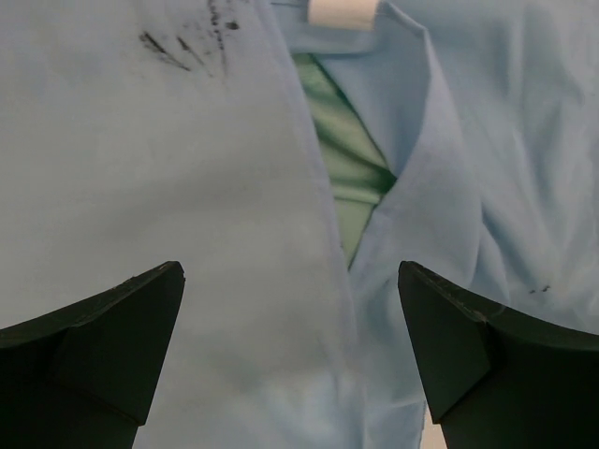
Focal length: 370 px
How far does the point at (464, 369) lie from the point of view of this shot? It's roughly 90mm from the lens.
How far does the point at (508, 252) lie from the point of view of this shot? It's roughly 245mm from the lens.
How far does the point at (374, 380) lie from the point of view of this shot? It's roughly 263mm from the lens.
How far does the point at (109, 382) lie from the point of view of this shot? It's roughly 95mm from the lens.
